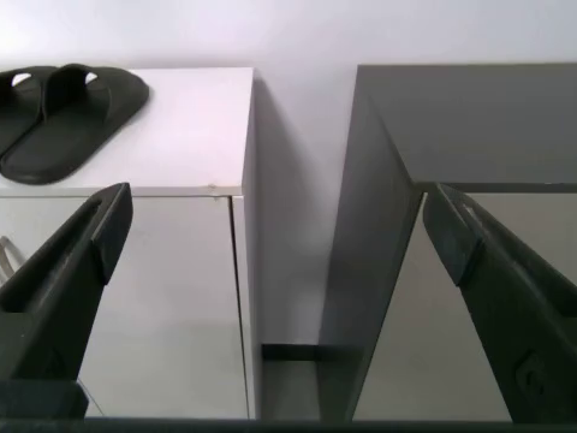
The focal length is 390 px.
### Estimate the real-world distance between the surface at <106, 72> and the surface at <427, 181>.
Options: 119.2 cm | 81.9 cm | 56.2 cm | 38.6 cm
38.6 cm

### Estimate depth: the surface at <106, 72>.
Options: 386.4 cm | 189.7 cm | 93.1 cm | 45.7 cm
45.7 cm

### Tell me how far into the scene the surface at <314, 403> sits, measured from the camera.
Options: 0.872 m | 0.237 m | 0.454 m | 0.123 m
0.872 m

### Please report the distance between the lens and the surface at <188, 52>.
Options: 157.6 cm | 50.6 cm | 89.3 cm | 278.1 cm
50.6 cm

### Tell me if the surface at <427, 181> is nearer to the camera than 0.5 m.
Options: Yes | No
Yes

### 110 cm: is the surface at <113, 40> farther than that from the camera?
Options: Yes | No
No

